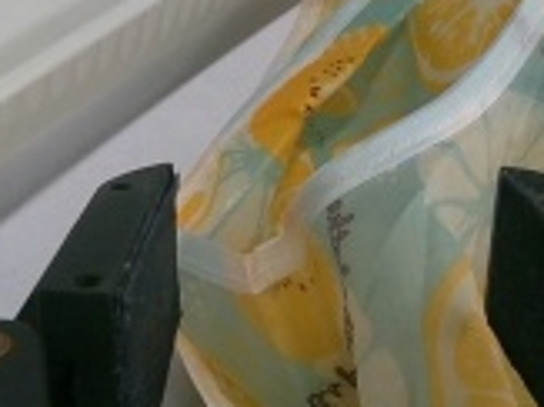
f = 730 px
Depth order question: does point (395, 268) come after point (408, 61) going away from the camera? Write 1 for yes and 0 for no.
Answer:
0
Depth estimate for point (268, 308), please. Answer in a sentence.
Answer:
It's 13.6 cm away.
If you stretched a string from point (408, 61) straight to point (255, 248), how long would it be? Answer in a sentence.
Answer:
The distance is about 5.5 cm.
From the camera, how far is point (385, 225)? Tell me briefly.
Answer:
Depth: 12.0 cm.
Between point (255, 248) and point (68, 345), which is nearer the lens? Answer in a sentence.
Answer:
The closer one is point (68, 345).
